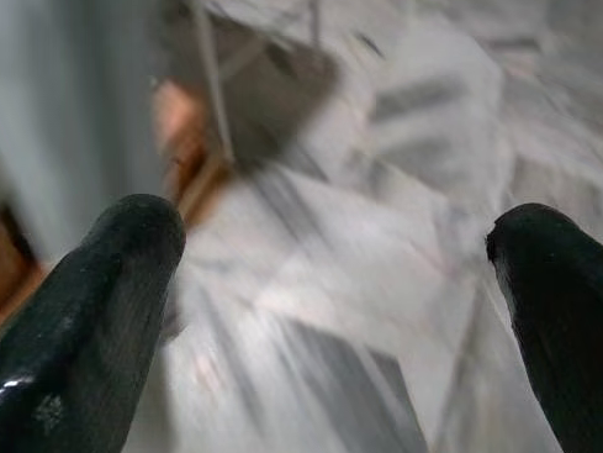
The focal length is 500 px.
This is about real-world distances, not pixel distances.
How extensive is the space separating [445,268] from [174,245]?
3.107ft

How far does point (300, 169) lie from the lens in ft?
3.550

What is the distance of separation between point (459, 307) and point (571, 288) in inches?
36.52

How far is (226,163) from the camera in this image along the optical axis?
1.034 meters

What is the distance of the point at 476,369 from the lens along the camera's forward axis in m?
0.895

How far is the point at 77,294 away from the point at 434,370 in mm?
887

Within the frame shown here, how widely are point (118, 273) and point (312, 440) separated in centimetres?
78.3

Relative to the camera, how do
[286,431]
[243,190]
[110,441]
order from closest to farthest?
[110,441] < [286,431] < [243,190]

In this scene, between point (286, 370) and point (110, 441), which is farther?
point (286, 370)

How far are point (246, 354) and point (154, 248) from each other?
78.2 cm

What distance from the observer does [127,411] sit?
7.5cm

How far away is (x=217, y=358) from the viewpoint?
828mm

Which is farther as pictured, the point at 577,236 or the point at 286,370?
the point at 286,370

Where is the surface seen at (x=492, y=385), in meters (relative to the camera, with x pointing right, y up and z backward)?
(0.330, -0.274, -0.884)

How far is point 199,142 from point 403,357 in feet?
1.724

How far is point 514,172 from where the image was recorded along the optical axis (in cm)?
120.9

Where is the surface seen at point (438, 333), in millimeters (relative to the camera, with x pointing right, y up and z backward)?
(246, -193, -919)

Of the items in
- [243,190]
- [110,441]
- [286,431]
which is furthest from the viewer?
[243,190]

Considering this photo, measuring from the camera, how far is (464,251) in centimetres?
103.6

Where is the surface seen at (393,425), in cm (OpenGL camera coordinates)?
(14.8, -31.7, -81.9)

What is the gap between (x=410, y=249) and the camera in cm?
101.1

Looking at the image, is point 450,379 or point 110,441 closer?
point 110,441

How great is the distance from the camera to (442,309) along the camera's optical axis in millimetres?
947
